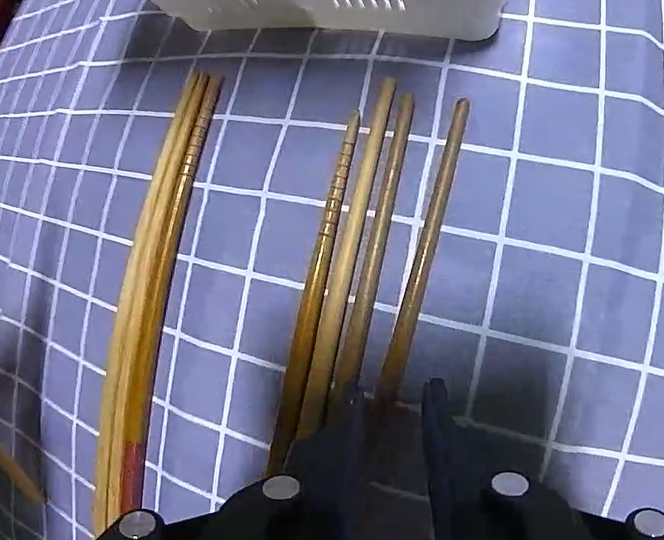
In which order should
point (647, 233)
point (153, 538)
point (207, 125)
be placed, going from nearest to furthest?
point (153, 538) → point (647, 233) → point (207, 125)

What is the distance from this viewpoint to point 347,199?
0.489ft

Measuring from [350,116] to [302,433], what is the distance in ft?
0.346

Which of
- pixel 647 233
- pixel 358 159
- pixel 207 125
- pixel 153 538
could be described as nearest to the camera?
pixel 153 538

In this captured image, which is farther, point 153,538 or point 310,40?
point 310,40

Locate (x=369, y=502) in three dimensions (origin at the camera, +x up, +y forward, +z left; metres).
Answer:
(-0.074, 0.135, -0.010)

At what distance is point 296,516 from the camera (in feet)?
0.240

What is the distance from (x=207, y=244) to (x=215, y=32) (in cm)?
9.5

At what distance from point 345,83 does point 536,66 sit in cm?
6.6

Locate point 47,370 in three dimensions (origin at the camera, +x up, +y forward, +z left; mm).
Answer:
(-46, 189, 138)

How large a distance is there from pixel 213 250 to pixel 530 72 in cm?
12.5

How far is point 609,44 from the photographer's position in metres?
0.125

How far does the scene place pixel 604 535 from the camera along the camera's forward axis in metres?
0.059

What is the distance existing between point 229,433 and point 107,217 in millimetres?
105

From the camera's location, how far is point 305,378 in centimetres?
14.5

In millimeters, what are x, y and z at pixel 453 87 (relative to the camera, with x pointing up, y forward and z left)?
(61, 142, -39)

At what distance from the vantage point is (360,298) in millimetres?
141

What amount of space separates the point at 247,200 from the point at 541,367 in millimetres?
111

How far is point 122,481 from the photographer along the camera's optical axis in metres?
0.162

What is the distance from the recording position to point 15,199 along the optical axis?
0.215 metres

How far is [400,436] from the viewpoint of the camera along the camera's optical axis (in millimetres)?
134

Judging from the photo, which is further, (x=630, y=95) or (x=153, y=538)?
(x=630, y=95)
